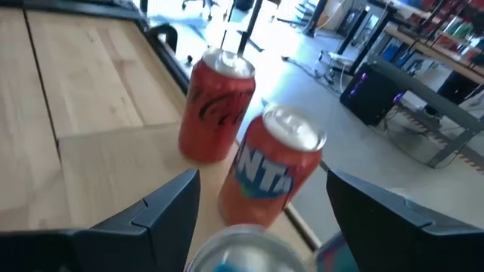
length the red Fanta can at (280, 153) please
Use mm.
Answer:
111
how wide the red Fanta can at (280, 153) is, in mm?
Answer:
59
